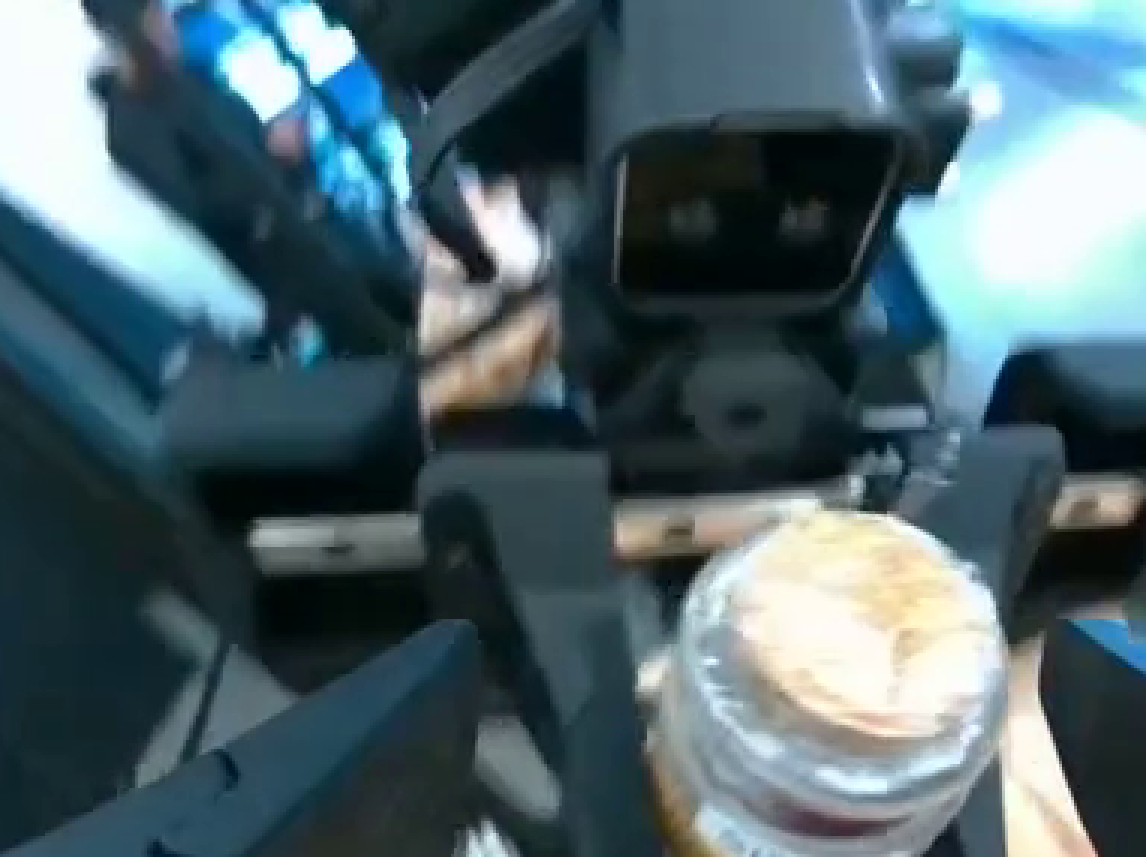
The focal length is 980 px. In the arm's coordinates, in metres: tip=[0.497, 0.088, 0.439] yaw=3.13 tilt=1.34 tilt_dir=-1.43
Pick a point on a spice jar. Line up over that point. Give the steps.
Spice jar: pixel (831, 705)
Spot straight below the gripper: (783, 671)
Offset right in the picture ≈ 0.006 m
Offset up in the picture ≈ -0.010 m
Picture right, in the arm's axes = (cos(yaw), sin(yaw)) = (cos(3.13), sin(3.13)) = (-1.000, 0.012)
Picture up, in the arm's axes = (-sin(yaw), cos(yaw)) = (-0.012, -1.000)
Move = offset right * picture right + offset up * picture up = 0.006 * (-1.000, 0.012) + (-0.010) * (-0.012, -1.000) = (-0.006, 0.010) m
Target = tip + move = (0.497, 0.088) + (-0.006, 0.010) = (0.491, 0.098) m
Length of the move = sqrt((-0.006)^2 + 0.010^2) = 0.012 m
Lined up before moving (within 0.02 m)? 0.012 < 0.02, so yes
